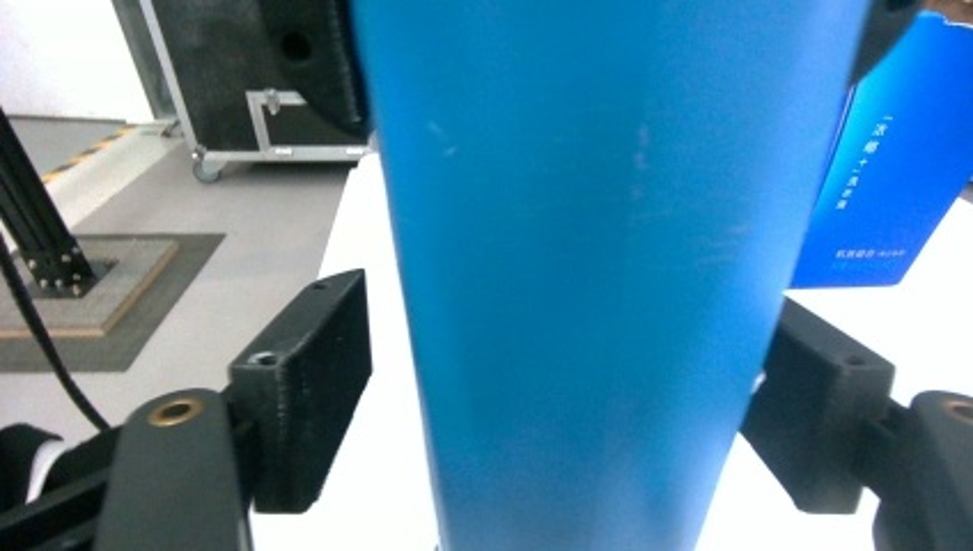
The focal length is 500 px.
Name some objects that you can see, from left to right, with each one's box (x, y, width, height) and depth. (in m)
- black metal stand: [0, 110, 96, 186], 1.306 m
- blue box: [792, 11, 181, 278], 0.266 m

